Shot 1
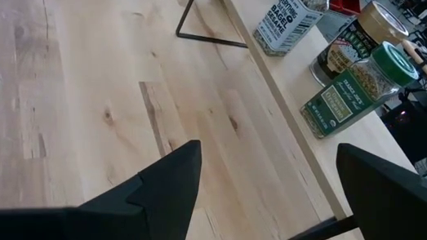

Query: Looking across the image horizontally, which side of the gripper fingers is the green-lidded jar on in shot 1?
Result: right
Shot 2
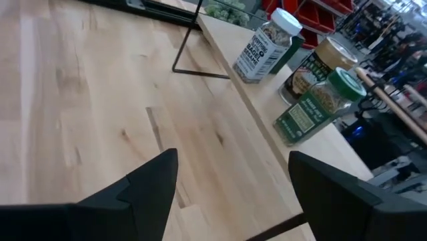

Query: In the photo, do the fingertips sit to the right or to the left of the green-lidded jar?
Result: left
